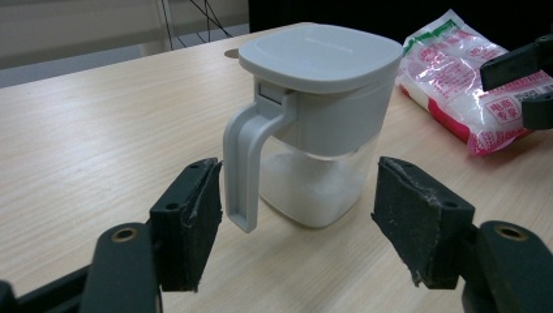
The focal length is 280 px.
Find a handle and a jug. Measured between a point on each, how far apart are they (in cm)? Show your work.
Handle: pixel (265, 115), depth ≈ 14.4 cm
Jug: pixel (300, 140), depth ≈ 15.3 cm
Difference in the image plane ≈ 2.2 cm
Depth difference = 15.3 − 14.4 = 0.9 cm
Straight-line distance = √(difference in the image plane² + depth difference²) = √(2.2² + 0.9²) = 2.4 cm
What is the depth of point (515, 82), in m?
0.27
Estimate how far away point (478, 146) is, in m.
0.25
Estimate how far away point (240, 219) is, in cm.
16.9
